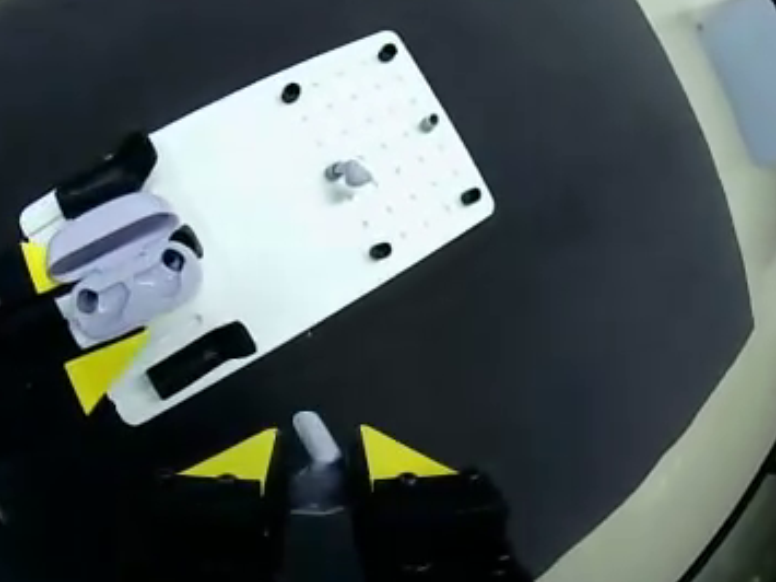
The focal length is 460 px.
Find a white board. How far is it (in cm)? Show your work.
Pixel: (241, 163)
Edge pixels: (197, 113), (316, 322)
Apparent span = sqrt((316 - 197)**2 + (322 - 113)**2) = 241 px
Physical span ~ 15.6 cm
Distance from the camera = focal length * physical span / apparent span = 460 * 15.6 / 241 = 29.8 cm
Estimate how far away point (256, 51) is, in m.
0.30
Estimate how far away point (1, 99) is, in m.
0.25
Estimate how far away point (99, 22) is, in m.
0.27
